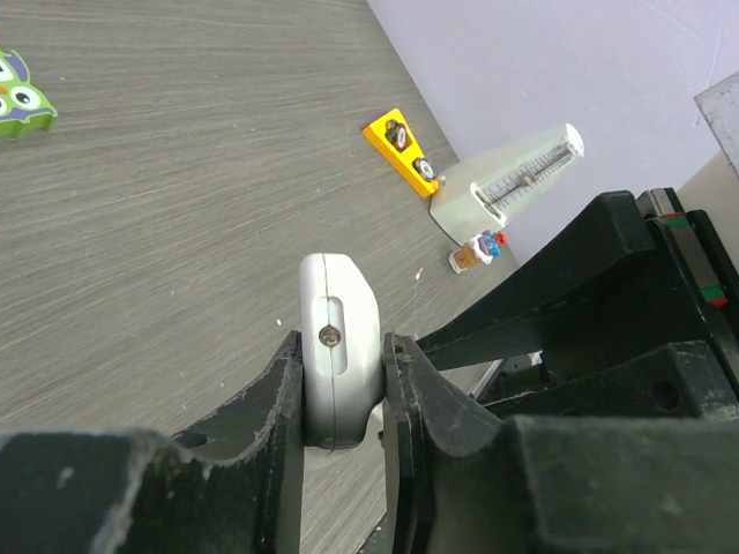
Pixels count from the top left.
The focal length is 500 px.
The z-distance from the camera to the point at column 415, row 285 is 60.3 cm.
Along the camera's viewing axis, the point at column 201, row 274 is 39.8 cm out.
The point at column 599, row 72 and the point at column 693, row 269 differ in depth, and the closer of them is the point at column 693, row 269.
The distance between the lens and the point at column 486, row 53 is 80.4 cm.
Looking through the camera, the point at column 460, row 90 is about 84.4 cm away.
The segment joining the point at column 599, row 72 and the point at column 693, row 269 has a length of 71.0 cm.
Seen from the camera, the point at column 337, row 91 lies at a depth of 65.3 cm.
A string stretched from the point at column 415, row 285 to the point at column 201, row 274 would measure 28.0 cm.
